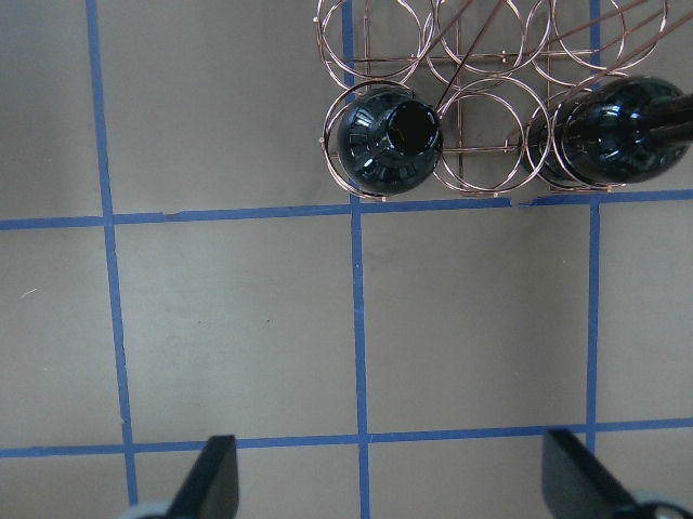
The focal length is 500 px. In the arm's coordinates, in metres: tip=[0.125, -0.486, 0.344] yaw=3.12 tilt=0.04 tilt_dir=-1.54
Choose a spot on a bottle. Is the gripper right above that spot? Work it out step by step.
Bottle: pixel (388, 134)
Spot straight below the gripper: (363, 298)
Gap right in the picture ≈ 0.009 m
Gap up in the picture ≈ 0.113 m
Picture right, in the arm's axes = (cos(yaw), sin(yaw)) = (cos(3.12), sin(3.12)) = (-1.000, 0.022)
Picture up, in the arm's axes = (-sin(yaw), cos(yaw)) = (-0.022, -1.000)
Move = gap right · picture right + gap up · picture up = 0.009 · (-1.000, 0.022) + 0.113 · (-0.022, -1.000) = (-0.011, -0.113) m
Goal = tip + move = (0.125, -0.486) + (-0.011, -0.113) = (0.114, -0.599) m
Distance to move = √((-0.011)² + (-0.113)²) = 0.114 m
Lined up (within 0.02 m)? 0.114 ≥ 0.02, so no
